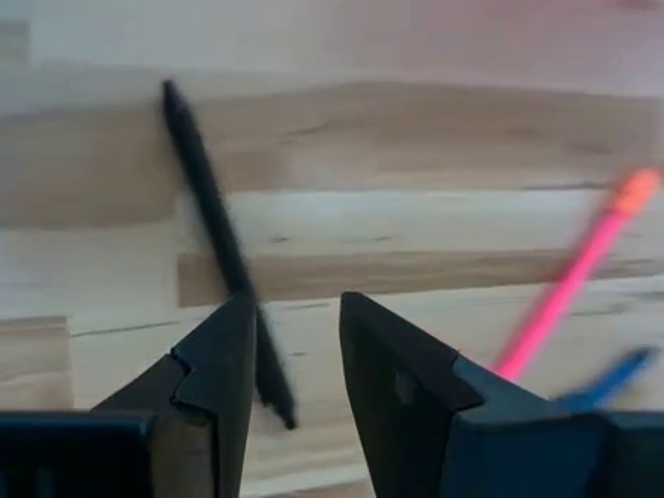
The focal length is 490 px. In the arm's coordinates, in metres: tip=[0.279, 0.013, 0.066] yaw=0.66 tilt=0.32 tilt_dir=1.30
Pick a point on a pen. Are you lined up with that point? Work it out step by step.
Pen: pixel (225, 251)
Spot straight below the gripper: (234, 251)
Offset right in the picture ≈ -0.004 m
Offset up in the picture ≈ 0.000 m
Picture right, in the arm's axes = (cos(yaw), sin(yaw)) = (cos(0.66), sin(0.66)) = (0.790, 0.613)
Picture up, in the arm's axes = (-sin(yaw), cos(yaw)) = (-0.613, 0.790)
Move = offset right * picture right + offset up * picture up = -0.004 * (0.790, 0.613) + 0.000 * (-0.613, 0.790) = (-0.003, -0.002) m
Target = tip + move = (0.279, 0.013) + (-0.003, -0.002) = (0.276, 0.011) m
Length of the move = sqrt((-0.003)^2 + (-0.002)^2) = 0.004 m
Lined up (within 0.02 m)? 0.004 < 0.02, so yes
